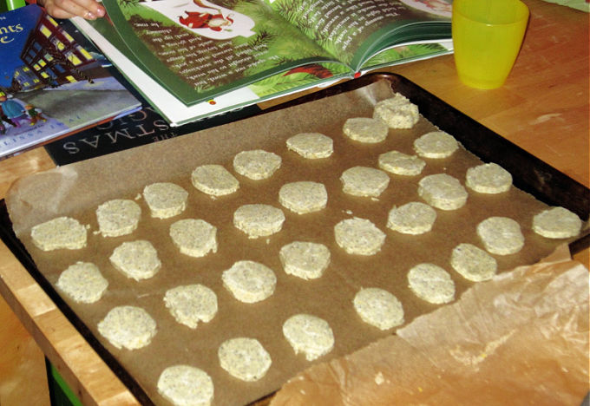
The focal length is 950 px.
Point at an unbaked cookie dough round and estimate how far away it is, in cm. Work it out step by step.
Pixel: (127, 327)
Edges: (98, 324), (155, 330)
Apparent size = √((155 - 98)² + (330 - 324)²) = 57 px
Physical size ≈ 4.8 cm
Depth = focal length · physical size / apparent size = 950 · 4.8 / 57 = 80.0 cm
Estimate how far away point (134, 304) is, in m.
0.828
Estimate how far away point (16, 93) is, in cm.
98.0
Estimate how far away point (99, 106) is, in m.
0.987
